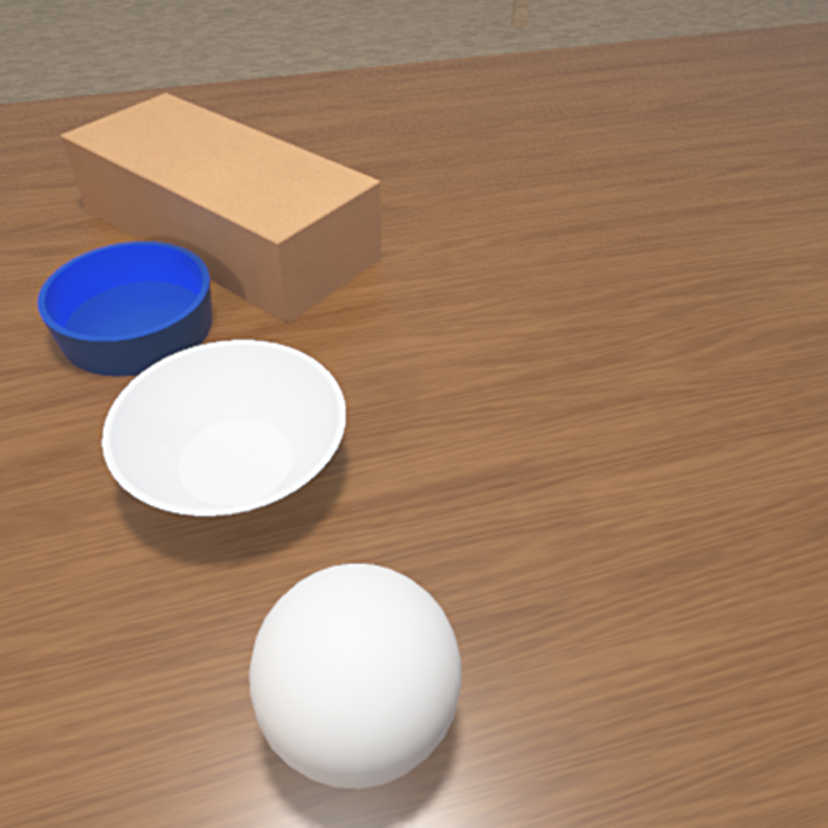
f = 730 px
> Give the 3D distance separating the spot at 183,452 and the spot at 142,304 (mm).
121 mm
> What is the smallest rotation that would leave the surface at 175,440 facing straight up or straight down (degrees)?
47 deg
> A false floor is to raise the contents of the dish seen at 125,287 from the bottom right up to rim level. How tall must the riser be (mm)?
23 mm
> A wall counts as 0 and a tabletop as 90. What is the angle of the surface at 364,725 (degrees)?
40 deg
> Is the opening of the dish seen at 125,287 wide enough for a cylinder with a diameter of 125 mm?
No
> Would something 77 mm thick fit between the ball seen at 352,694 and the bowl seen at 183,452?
No
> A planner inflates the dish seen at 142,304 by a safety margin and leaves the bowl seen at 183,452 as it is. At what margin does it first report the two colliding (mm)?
29 mm
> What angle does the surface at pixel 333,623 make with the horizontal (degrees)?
9 deg
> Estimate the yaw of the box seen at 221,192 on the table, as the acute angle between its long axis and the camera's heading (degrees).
54 deg
